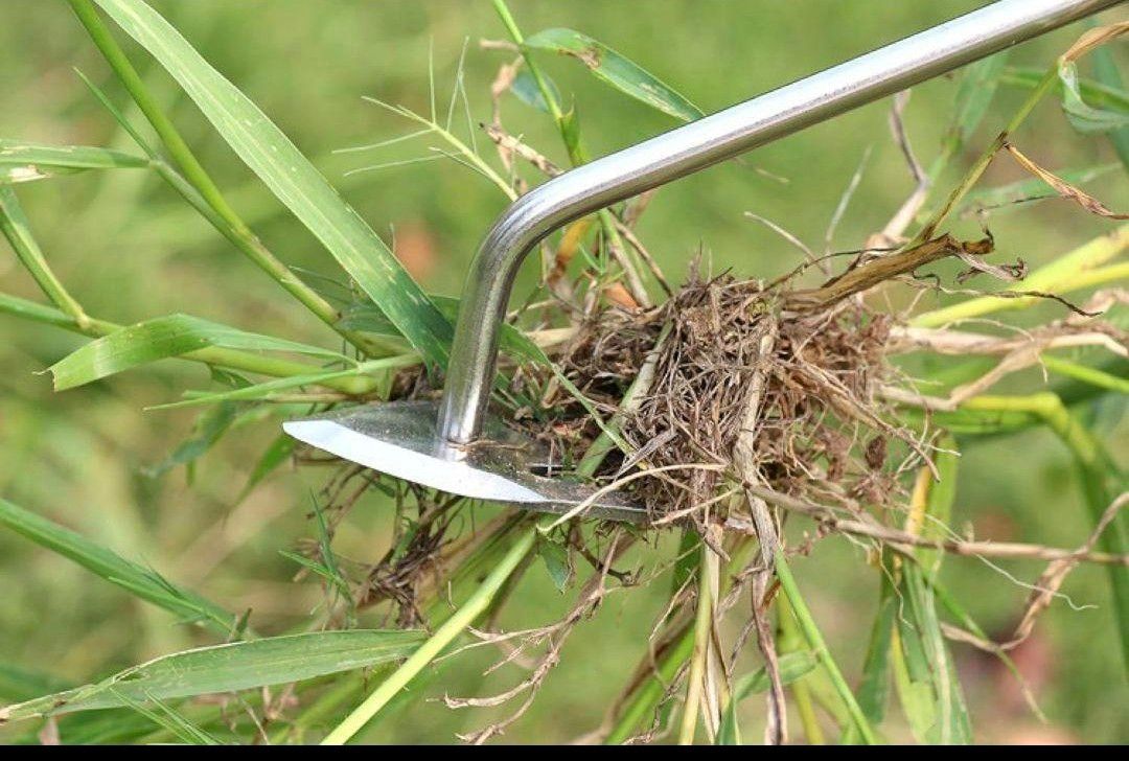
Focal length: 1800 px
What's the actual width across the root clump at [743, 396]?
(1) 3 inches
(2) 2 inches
(1)
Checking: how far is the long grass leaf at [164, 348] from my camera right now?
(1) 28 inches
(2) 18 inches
(2)
